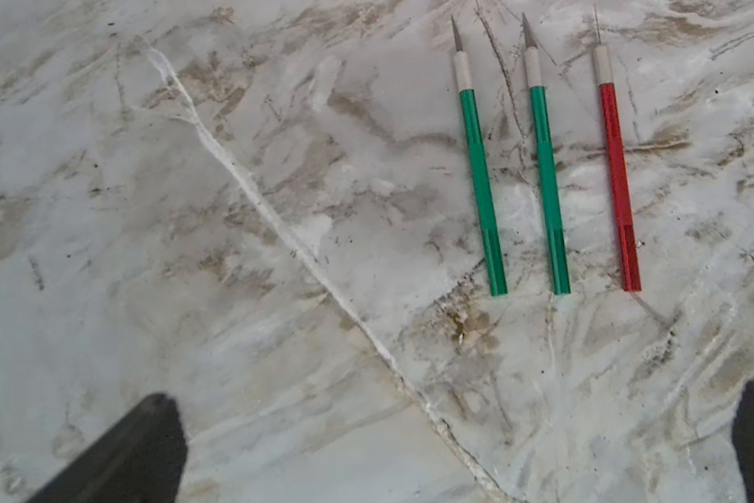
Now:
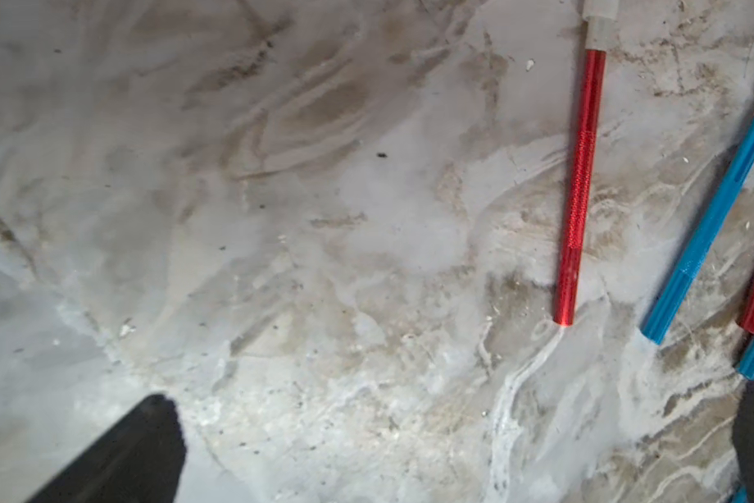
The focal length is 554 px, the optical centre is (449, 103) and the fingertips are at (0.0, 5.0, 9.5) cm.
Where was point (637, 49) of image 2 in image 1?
out of view
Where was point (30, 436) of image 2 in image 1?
out of view
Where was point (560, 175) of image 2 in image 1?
out of view
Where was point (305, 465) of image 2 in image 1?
out of view
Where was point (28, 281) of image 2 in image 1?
out of view
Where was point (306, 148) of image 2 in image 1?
[723, 411]
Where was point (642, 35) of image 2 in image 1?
out of view
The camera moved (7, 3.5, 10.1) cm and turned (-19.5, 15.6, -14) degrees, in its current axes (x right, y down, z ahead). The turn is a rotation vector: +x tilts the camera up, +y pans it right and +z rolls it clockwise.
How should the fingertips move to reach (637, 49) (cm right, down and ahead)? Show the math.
Match in image 1: out of view, so can't triangulate
Estimated depth ≈ 21.6 cm
Right of the camera = (x - centre x) * depth / focal length = (637 - 449) * 21.6 / 554 = 7.3 cm
Down from the camera = (y - centre y) * depth / focal length = (49 - 103) * 21.6 / 554 = -2.1 cm
From the fingertips = (right, down, depth) - fingertips = (7.3, -2.1, 21.6) - (0.0, 5.0, 9.5) = (7.3, -7.1, 12.1) cm
Between the fingers? no
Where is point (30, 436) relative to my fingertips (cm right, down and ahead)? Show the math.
Match in image 1: out of view, so can't triangulate
Estimated depth ≈ 16.2 cm
Right of the camera ≈ -12.3 cm
Down from the camera ≈ 9.1 cm
From the fingertips = (right, down, depth) - fingertips = (-12.3, 9.1, 16.2) - (0.0, 5.0, 9.5) = (-12.3, 4.1, 6.7) cm
Between the fingers? no
